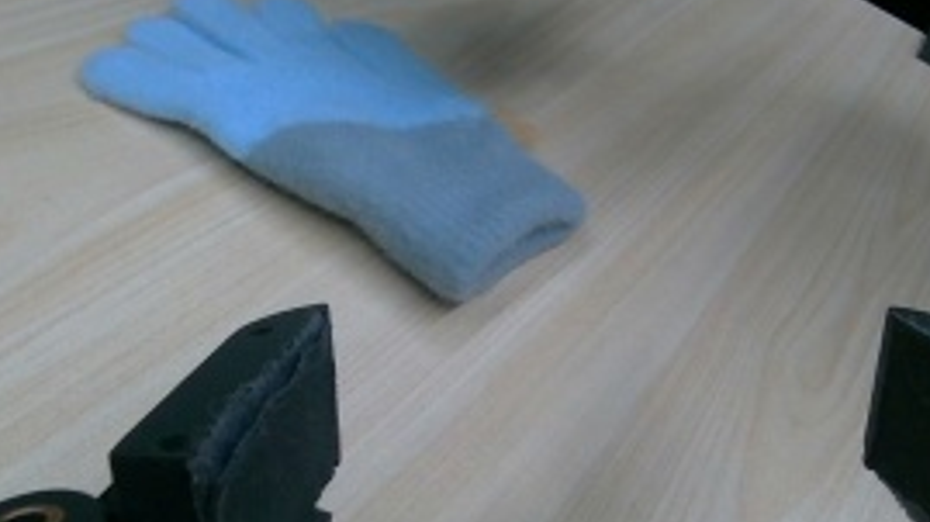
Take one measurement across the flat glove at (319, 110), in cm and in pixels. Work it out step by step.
Actual size ≈ 13.0 cm
Endpoints: (163, 18), (548, 244)
Apparent size = √((548 - 163)² + (244 - 18)²) = 446 px
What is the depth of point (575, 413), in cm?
17.5
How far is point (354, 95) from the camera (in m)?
0.209
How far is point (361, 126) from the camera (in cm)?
20.1
